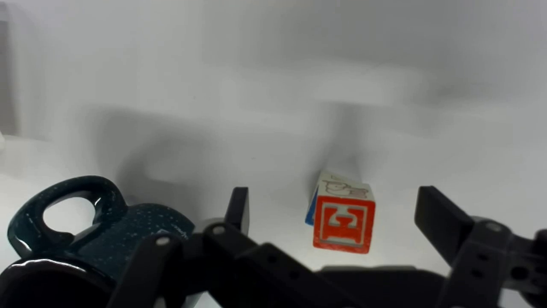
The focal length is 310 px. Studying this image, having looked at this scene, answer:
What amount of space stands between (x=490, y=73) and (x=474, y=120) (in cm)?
2.9

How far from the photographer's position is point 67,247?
17.7 cm

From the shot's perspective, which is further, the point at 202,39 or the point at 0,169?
the point at 0,169

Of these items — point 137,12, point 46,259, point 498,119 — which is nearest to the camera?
point 46,259

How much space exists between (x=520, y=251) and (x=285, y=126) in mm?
145

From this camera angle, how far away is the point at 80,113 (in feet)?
0.811

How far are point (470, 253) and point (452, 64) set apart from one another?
0.454ft

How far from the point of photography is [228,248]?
0.340ft

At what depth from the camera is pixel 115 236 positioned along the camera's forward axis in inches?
7.62

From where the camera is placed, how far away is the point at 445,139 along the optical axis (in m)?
0.201

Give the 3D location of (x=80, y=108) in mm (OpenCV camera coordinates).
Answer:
(-153, -37, 246)

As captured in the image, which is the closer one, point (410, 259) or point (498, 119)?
point (498, 119)

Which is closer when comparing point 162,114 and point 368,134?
point 368,134

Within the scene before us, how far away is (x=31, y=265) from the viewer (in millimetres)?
167

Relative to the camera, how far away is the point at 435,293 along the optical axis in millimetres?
85

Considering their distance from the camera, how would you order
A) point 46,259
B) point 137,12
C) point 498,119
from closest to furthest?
point 46,259
point 498,119
point 137,12

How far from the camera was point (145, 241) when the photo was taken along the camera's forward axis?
10.9 centimetres

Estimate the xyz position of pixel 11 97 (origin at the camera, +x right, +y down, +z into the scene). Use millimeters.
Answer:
(-215, -48, 256)

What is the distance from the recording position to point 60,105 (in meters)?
0.249

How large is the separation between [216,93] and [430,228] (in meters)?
0.158

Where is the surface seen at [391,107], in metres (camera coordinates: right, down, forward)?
(0.075, -0.032, 0.203)

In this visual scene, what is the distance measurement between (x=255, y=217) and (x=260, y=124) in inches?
2.81
